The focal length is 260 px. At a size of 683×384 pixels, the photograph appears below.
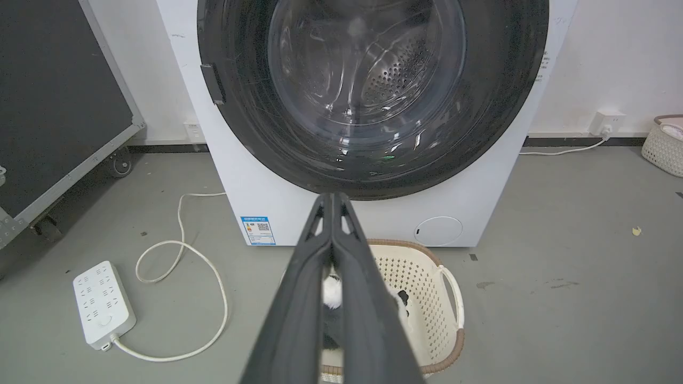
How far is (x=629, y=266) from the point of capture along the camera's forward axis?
0.623 m

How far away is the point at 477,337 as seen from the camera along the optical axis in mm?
531

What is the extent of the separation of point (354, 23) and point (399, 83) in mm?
124

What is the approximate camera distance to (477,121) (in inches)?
16.22

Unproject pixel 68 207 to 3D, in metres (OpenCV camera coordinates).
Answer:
(-1.020, 0.084, 0.940)

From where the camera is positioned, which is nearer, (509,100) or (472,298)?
(509,100)

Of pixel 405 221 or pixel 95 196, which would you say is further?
pixel 95 196

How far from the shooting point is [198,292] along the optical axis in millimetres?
639

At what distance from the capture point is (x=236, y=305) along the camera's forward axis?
23.94 inches

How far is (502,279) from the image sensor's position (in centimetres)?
62.7

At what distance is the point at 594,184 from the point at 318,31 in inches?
41.67

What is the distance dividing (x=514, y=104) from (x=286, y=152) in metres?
0.376

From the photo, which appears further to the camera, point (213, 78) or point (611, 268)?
point (611, 268)

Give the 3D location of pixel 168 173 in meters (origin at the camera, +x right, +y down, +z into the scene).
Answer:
(-0.708, -0.049, 1.074)

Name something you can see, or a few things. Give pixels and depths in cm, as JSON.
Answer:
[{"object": "door", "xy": [373, 90], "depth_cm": 47.1}]

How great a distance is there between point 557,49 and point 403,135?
26.2cm

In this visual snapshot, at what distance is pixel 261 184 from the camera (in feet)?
1.861

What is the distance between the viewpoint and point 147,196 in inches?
38.09
